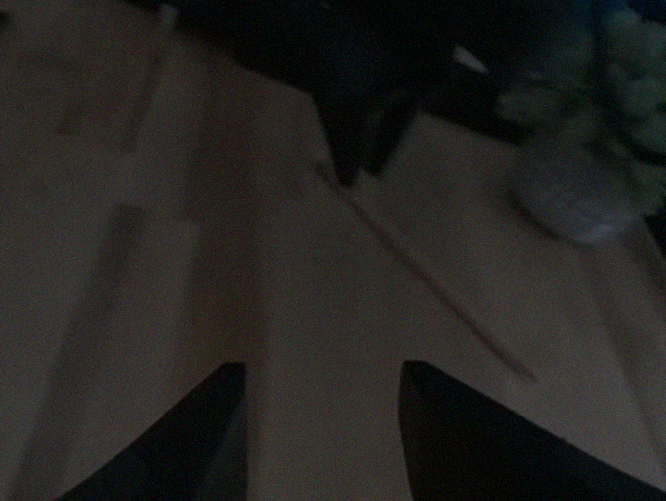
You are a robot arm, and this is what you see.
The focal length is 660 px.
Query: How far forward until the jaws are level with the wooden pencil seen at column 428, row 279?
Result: Roughly 0.256m.
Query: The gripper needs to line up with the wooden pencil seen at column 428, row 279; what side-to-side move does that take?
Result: About 0.079m right.
